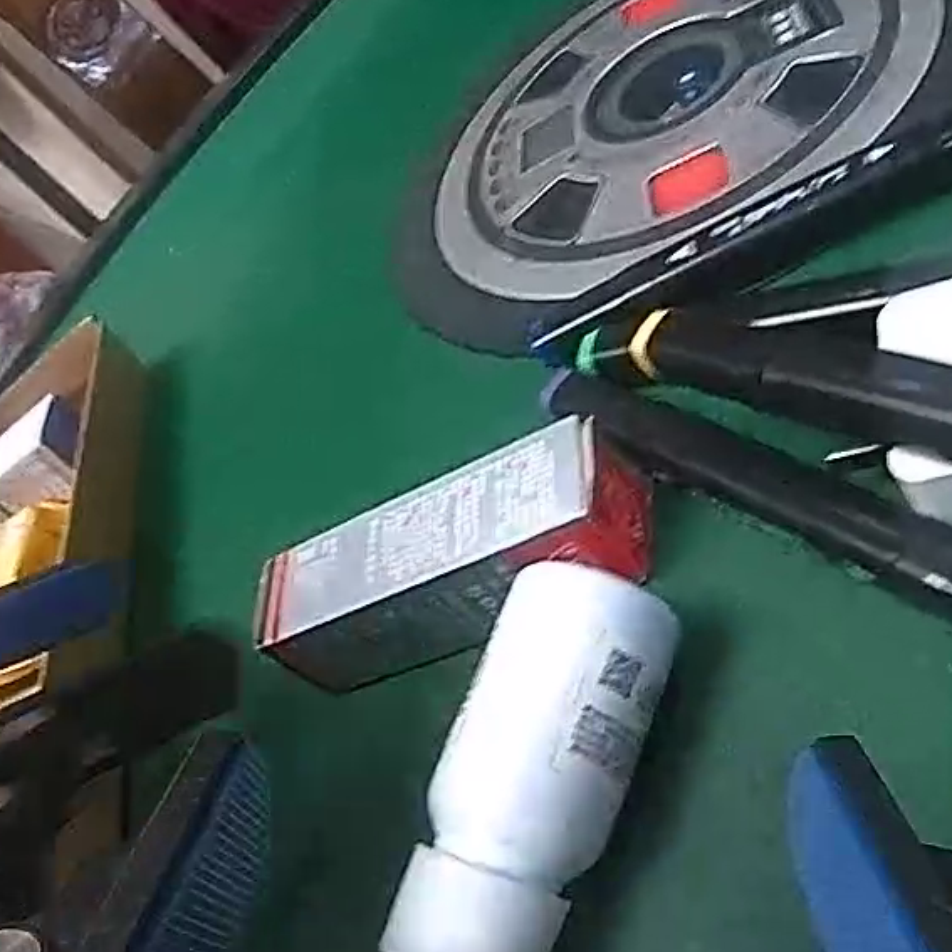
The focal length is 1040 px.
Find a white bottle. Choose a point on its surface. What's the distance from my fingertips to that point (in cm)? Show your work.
Where the fingertips would meet: pixel (530, 769), depth ≈ 12.9 cm
White bottle: pixel (553, 721), depth ≈ 17.6 cm
Ahead = object depth - fingertip depth = 17.6 - 12.9 = 4.7 cm
Right of the fingertips ≈ 0.4 cm
Down from the fingertips ≈ 0.4 cm
Straight-line distance = sqrt(ahead^2 + right^2 + down^2) = sqrt(4.7^2 + 0.4^2 + 0.4^2) = 4.7 cm
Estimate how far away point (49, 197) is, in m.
1.214
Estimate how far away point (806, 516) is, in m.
0.190
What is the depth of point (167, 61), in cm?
118.5
